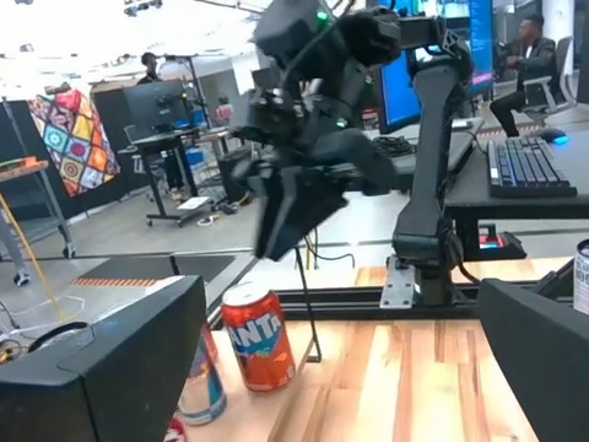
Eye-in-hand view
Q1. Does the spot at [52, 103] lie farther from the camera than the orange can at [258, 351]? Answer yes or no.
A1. yes

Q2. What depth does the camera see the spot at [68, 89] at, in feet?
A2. approximately 17.5 feet

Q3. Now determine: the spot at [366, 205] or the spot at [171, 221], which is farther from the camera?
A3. the spot at [171, 221]

